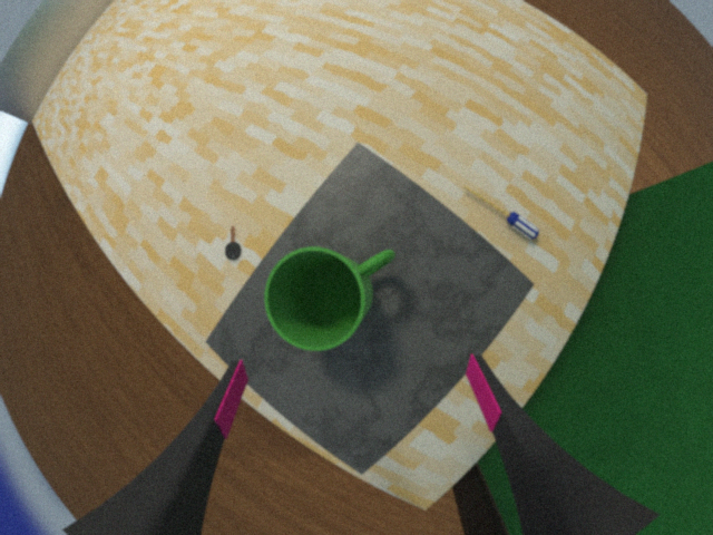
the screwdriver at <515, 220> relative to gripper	right 19.3 cm, up 2.4 cm, forward 20.6 cm
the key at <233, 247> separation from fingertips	29.5 cm
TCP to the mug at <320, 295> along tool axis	20.7 cm
